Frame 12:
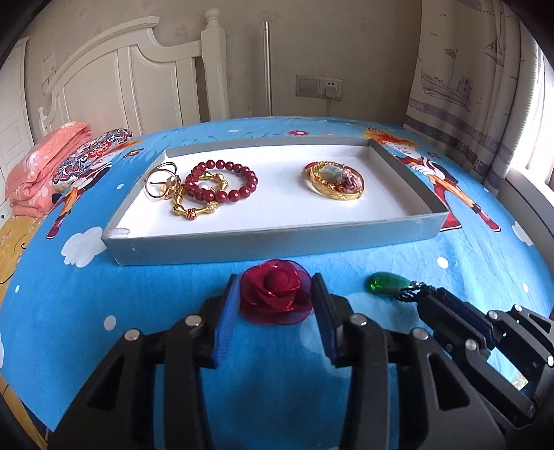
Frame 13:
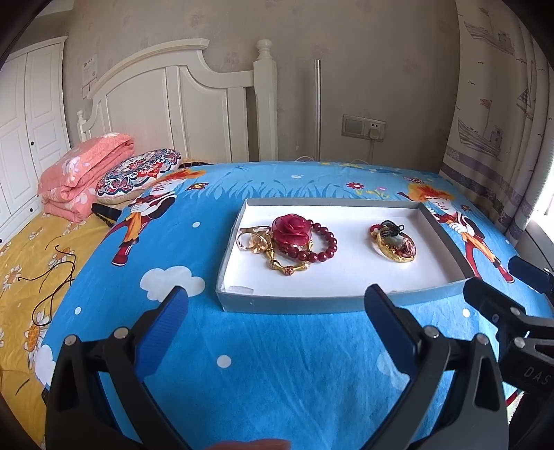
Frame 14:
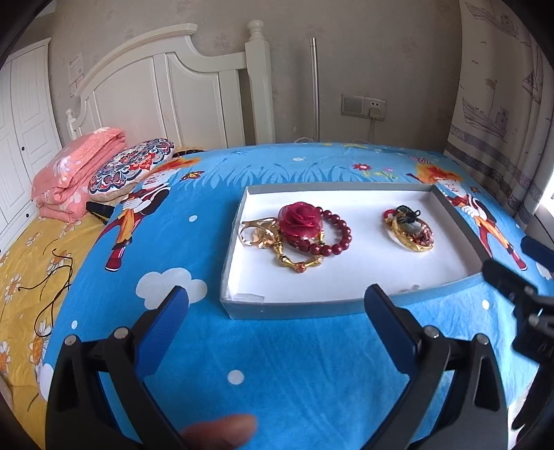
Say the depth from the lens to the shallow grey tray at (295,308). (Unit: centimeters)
15 centimeters
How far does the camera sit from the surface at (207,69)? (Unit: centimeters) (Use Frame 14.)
64 centimeters
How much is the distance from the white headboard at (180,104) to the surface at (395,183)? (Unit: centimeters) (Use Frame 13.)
93 centimeters
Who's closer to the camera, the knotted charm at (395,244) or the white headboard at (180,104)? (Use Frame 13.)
The knotted charm
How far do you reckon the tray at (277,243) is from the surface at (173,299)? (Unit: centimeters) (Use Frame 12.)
8 centimeters
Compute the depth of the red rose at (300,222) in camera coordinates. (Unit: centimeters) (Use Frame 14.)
22 centimeters
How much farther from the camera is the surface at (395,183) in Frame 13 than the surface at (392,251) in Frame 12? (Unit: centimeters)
28 centimeters
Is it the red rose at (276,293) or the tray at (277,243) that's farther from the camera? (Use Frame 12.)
The tray
